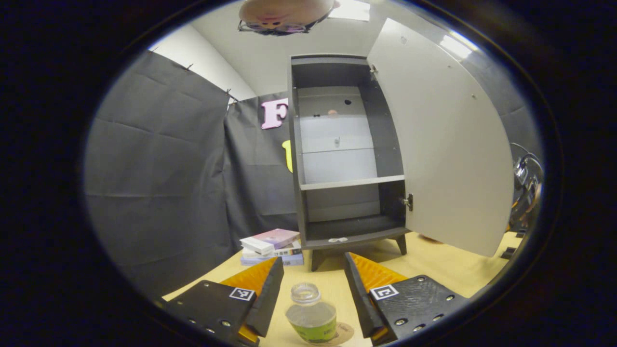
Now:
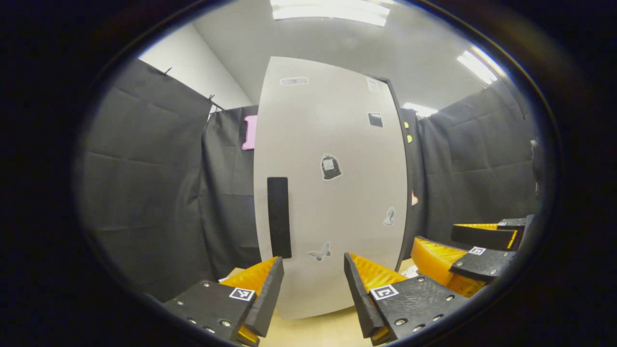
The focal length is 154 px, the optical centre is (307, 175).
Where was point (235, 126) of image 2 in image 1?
[253, 112]
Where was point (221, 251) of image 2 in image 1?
[241, 223]
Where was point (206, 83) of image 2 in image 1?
[220, 79]
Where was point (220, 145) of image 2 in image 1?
[241, 127]
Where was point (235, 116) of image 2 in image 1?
[253, 104]
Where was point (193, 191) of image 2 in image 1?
[218, 166]
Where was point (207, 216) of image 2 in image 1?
[230, 188]
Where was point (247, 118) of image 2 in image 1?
[263, 104]
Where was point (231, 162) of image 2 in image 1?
[253, 140]
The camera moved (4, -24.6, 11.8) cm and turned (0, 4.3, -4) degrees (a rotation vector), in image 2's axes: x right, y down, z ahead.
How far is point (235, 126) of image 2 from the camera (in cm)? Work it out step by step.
In image 1: (253, 112)
Lens distortion: too large to triangulate
Depth by eye: about 105.5 cm
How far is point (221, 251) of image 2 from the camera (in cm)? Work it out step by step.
In image 1: (241, 223)
Lens distortion: too large to triangulate
Depth by eye: about 81.8 cm
